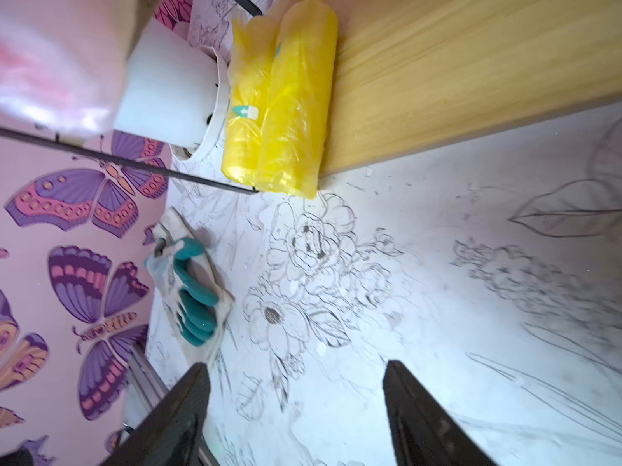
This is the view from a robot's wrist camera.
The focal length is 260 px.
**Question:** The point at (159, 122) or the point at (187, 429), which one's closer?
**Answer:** It looks like the point at (187, 429) is nearer.

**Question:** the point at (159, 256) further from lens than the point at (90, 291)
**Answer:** No.

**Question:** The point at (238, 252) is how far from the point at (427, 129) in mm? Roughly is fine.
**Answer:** My estimate is 230 millimeters.

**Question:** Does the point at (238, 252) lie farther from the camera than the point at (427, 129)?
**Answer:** Yes.

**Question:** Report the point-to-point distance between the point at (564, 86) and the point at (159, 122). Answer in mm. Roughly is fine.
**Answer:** Estimated: 382 millimeters.

